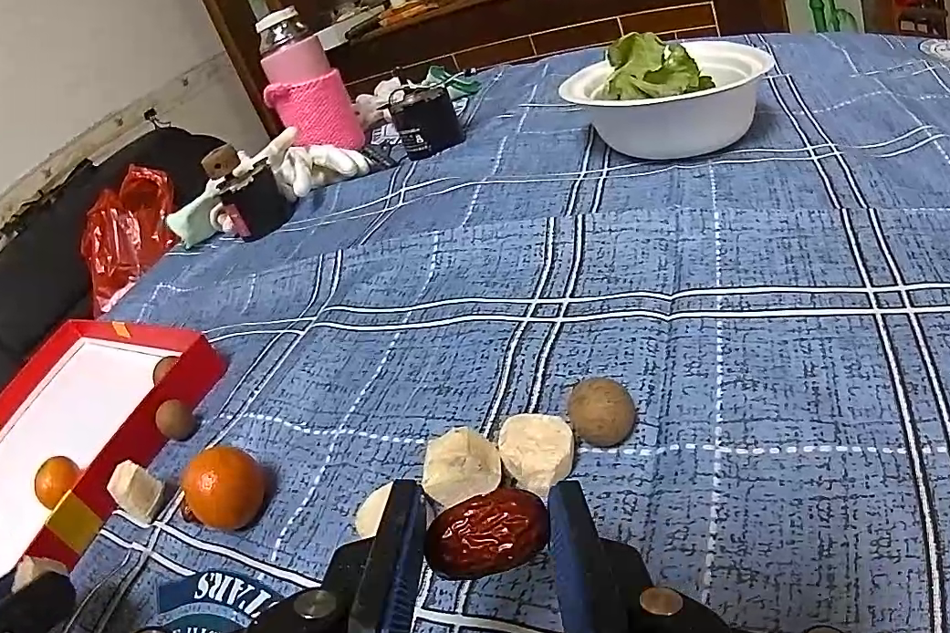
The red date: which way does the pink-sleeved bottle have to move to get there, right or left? right
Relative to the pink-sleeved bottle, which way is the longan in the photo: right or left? right
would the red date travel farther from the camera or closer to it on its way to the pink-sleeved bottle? farther
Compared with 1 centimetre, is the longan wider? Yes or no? Yes.
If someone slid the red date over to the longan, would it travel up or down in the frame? up
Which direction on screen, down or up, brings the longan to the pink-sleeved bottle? up
